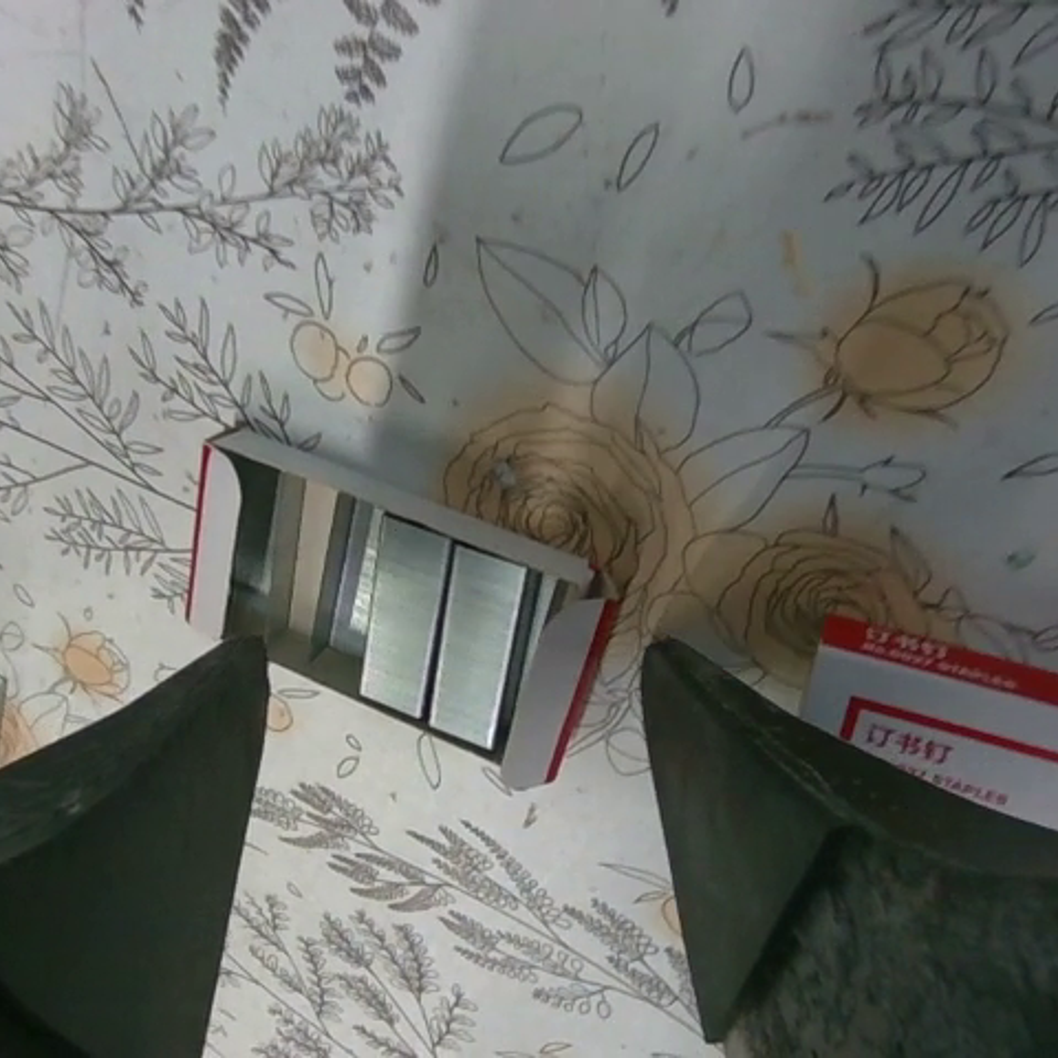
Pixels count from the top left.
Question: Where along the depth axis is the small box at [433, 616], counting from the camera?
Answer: The camera is 6.1 inches from the small box at [433, 616].

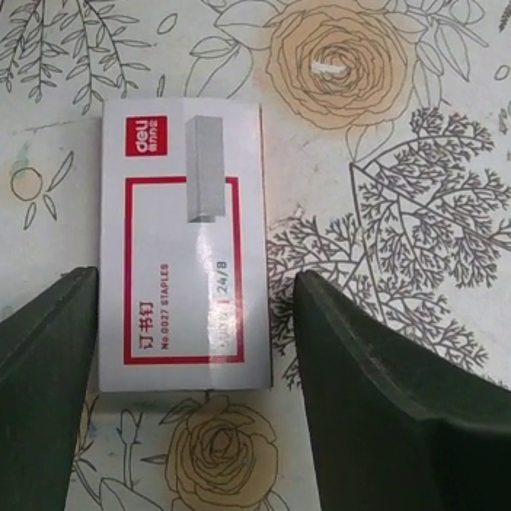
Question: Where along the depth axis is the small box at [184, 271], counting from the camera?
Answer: The camera is 5.6 inches from the small box at [184, 271].

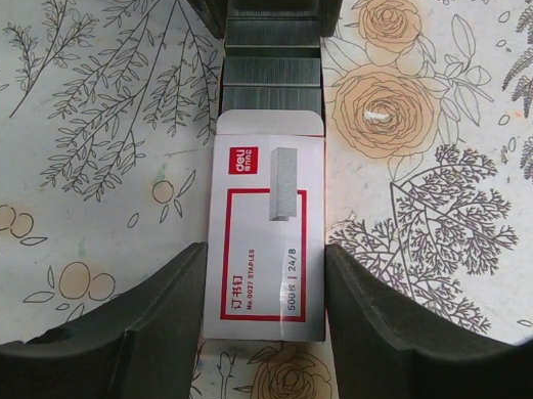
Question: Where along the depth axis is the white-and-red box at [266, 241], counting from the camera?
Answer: The camera is 5.6 inches from the white-and-red box at [266, 241].

